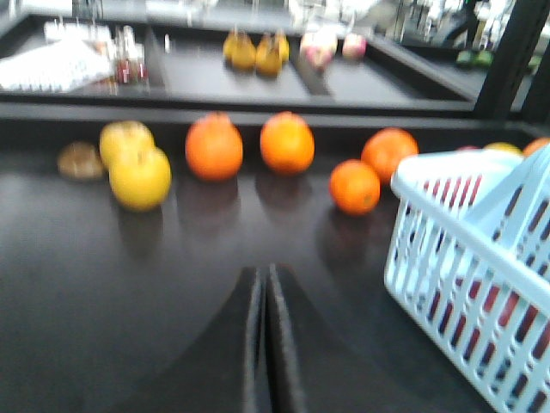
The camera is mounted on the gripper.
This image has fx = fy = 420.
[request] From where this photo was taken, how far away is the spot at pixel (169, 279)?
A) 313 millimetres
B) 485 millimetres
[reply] B
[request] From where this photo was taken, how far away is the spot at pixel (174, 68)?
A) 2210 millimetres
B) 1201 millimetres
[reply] B
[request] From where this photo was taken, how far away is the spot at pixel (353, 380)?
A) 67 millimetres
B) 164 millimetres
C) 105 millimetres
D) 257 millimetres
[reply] A
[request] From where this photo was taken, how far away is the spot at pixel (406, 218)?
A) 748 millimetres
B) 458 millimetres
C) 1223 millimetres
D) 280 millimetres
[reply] B
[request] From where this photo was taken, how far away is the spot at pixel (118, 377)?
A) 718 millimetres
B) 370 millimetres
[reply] B
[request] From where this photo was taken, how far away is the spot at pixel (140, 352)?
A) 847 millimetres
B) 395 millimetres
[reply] B
